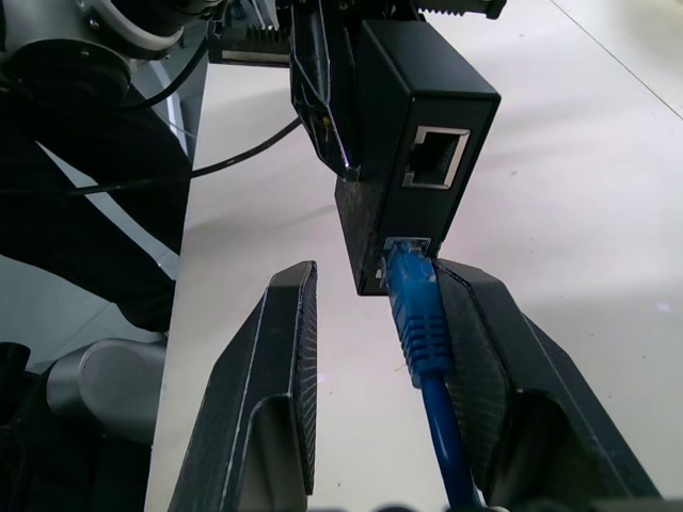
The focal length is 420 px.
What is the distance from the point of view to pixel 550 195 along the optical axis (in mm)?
269

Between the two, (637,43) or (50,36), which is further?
(637,43)

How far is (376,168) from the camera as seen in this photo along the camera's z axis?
9.3 cm

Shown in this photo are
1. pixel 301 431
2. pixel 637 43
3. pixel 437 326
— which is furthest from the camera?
pixel 637 43

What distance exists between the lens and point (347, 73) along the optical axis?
100mm

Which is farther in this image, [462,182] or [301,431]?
[462,182]

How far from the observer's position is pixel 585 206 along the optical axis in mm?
258

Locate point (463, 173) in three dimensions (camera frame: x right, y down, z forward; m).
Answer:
(0.027, -0.018, 0.090)

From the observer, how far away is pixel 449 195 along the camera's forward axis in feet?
0.307

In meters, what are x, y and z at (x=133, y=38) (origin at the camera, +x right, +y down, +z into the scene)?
(-0.106, -0.114, 0.219)

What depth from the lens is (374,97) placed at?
9.2cm

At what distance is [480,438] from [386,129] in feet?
0.197

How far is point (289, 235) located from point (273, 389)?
0.765ft

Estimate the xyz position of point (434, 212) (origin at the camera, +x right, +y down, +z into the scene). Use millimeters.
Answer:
(23, -10, 96)

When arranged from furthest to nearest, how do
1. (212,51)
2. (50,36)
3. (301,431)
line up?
(50,36) → (212,51) → (301,431)

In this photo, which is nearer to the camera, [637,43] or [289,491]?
[289,491]

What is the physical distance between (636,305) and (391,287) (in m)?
0.183

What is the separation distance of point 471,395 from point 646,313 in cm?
19.4

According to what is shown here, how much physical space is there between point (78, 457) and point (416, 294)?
0.369m

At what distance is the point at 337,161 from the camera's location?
0.102 metres

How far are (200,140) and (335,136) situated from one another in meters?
0.282

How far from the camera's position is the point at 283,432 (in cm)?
6.2

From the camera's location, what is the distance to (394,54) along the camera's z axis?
8.6 cm
